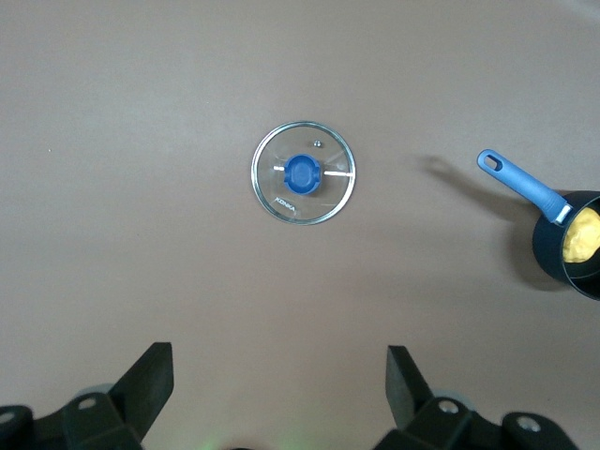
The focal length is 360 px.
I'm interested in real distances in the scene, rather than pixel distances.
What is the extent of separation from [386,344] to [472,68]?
1.600ft

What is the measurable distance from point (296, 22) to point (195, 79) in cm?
18.7

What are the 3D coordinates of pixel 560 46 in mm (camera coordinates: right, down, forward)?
(407, -289, 571)

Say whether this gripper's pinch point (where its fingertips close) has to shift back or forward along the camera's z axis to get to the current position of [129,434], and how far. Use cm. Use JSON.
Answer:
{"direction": "back", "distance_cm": 8.0}

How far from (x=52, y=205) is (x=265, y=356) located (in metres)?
0.465

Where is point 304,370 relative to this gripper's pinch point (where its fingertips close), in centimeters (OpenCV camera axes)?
(1.3, 19.9, 50.4)

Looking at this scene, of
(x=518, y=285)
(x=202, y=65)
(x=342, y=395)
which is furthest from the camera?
(x=342, y=395)

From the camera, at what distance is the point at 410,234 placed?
62.5cm

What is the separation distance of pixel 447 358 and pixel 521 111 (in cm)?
44.3

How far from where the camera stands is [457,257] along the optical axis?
0.628m

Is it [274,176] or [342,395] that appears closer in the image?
[274,176]

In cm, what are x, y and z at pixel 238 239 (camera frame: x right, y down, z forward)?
(-11.2, 1.8, 63.5)

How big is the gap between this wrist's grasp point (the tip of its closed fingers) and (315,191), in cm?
47.2

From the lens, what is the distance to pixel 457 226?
620 mm

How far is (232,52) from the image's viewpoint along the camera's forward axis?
1.927 feet

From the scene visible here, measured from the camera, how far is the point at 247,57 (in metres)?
0.588

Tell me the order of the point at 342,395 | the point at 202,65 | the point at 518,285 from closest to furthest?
the point at 202,65 → the point at 518,285 → the point at 342,395

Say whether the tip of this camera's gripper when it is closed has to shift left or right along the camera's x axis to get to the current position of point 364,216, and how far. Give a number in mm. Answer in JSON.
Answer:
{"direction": "right", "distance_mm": 115}

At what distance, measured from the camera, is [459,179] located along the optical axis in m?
0.607

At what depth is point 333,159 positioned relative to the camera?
1.998 ft

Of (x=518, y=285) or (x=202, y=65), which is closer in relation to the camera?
(x=202, y=65)

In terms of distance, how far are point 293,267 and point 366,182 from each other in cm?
19.3

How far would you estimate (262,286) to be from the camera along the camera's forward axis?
0.647 meters

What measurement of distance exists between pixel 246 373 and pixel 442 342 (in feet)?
1.195

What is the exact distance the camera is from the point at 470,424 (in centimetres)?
9.9

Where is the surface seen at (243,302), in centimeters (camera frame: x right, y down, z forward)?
(-10.7, 13.2, 65.2)
